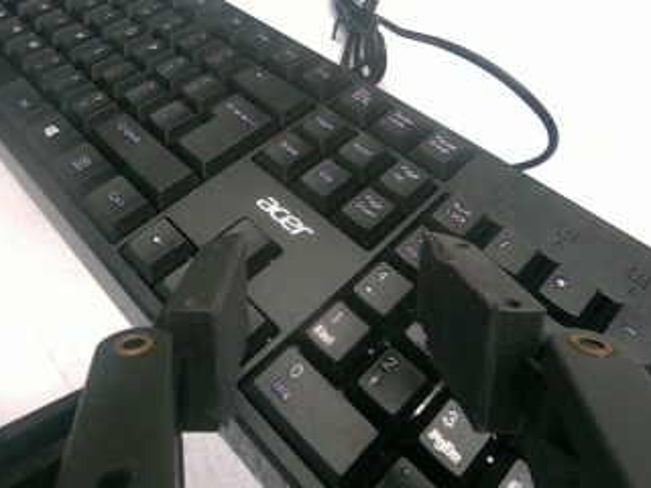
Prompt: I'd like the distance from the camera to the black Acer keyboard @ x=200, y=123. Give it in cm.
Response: Approximately 16.9 cm.

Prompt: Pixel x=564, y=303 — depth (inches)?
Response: The camera is 5.1 in from pixel x=564, y=303.

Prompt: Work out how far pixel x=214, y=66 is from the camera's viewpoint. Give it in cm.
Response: 18.4 cm, roughly.

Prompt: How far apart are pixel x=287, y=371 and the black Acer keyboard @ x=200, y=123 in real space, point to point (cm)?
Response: Roughly 10.4 cm in a straight line.

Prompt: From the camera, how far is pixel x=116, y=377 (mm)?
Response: 59 mm or so.

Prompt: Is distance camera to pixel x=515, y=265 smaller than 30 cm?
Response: yes

